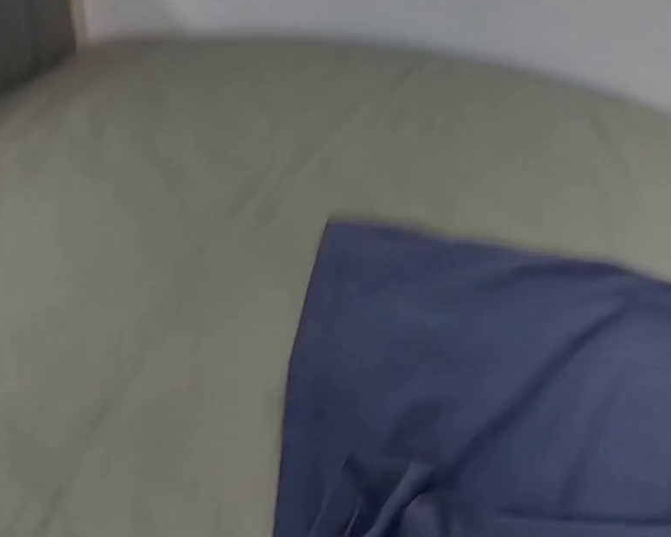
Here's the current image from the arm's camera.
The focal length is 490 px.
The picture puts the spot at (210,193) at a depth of 397mm.
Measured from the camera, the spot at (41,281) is 306mm away.
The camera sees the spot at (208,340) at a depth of 270mm.
